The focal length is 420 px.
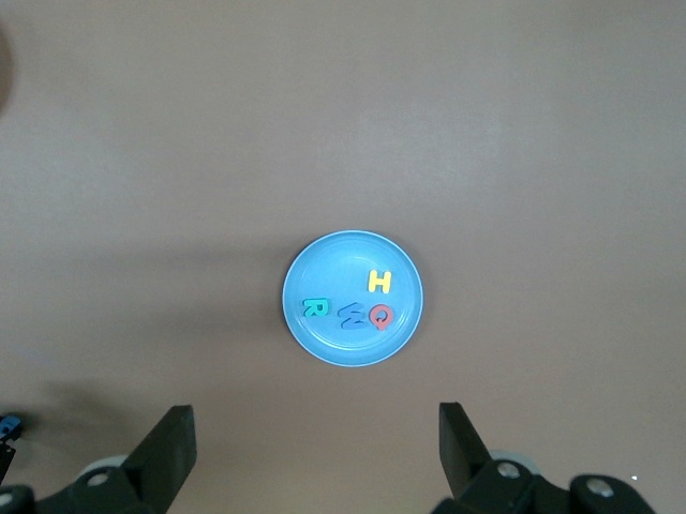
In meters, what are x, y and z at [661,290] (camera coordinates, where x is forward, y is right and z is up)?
(0.605, 0.467, -0.047)

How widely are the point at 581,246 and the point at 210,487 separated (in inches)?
26.61

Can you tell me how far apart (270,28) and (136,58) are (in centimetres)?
18.7

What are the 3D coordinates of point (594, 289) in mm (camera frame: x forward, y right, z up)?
(605, 366, -46)

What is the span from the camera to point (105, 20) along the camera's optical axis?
55.0 centimetres

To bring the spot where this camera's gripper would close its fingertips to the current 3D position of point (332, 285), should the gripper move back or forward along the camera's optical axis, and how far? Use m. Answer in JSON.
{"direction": "forward", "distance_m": 0.436}

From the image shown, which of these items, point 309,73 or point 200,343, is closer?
point 309,73

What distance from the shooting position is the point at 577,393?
0.63 m

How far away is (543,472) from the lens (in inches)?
25.55

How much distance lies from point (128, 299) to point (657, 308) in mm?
783

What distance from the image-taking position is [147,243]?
594mm

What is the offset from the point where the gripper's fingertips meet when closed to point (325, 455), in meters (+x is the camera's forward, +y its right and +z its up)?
(0.480, -0.020, -0.248)

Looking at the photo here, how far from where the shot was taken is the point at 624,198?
0.59 meters

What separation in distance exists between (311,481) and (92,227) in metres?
0.51

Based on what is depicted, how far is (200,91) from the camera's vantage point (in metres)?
0.56

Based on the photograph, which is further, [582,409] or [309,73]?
[582,409]

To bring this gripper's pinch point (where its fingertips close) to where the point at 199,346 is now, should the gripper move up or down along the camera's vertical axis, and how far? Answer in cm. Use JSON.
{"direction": "down", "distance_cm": 7.1}

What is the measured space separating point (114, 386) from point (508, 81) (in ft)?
2.38

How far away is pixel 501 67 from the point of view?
1.836 ft

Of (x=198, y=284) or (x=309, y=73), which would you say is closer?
(x=309, y=73)

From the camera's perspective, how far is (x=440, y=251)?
597 mm

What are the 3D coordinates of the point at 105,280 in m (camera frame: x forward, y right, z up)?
(0.602, -0.350, -0.031)

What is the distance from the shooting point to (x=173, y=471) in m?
0.13

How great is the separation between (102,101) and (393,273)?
0.47m

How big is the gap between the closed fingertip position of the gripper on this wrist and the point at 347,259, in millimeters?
435
